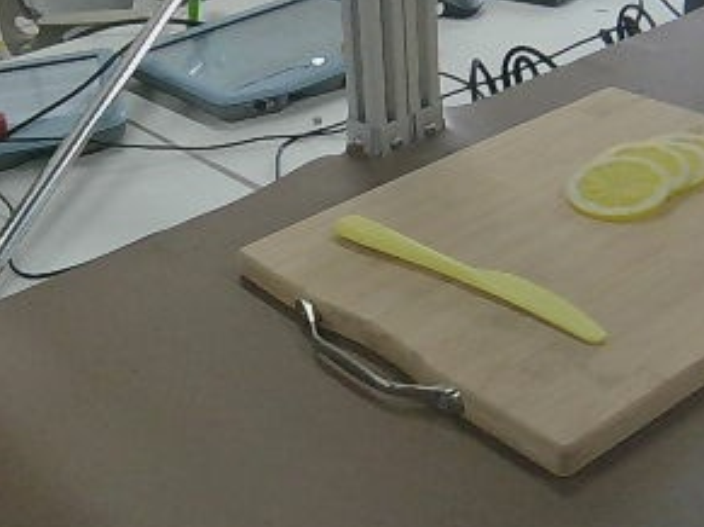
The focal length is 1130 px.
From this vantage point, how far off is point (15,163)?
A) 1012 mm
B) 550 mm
A
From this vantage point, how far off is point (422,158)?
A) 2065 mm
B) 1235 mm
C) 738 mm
C
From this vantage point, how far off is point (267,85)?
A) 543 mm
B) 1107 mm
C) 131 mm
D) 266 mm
B
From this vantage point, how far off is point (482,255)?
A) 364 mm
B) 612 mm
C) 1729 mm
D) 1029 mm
B
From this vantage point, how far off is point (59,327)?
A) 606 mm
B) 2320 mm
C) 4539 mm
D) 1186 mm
A
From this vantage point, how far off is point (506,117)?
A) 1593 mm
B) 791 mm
B
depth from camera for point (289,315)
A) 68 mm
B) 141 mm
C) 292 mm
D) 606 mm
D
